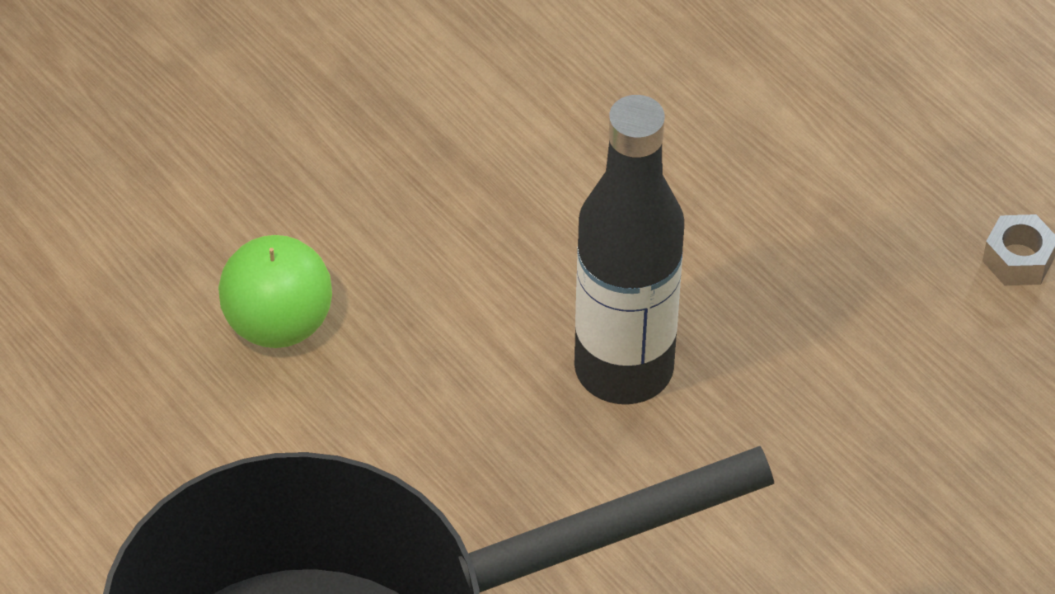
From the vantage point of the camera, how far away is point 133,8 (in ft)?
6.932

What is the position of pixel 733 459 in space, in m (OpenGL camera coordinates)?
(0.110, -0.087, -1.736)

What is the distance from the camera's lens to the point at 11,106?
6.768 ft

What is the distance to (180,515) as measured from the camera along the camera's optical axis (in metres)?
1.768

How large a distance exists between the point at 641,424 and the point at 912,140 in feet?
0.916

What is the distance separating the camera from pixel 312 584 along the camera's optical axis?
1.849m

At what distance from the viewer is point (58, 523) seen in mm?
1877

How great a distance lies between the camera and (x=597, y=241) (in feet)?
5.969

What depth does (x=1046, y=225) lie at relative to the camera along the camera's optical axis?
1.985 metres

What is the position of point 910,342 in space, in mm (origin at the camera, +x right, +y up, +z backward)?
(230, -28, -1957)

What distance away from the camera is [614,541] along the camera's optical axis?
173.5 cm

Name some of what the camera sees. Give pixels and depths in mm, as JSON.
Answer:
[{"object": "nut", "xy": [1013, 263], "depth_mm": 1968}]

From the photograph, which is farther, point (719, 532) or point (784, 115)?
point (784, 115)

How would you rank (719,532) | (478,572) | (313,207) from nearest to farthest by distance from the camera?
(478,572)
(719,532)
(313,207)

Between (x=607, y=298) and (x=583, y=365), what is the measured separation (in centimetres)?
8.2

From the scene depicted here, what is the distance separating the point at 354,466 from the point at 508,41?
0.427 m

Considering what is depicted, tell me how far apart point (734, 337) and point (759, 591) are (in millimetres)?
178

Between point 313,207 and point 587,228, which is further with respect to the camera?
point 313,207
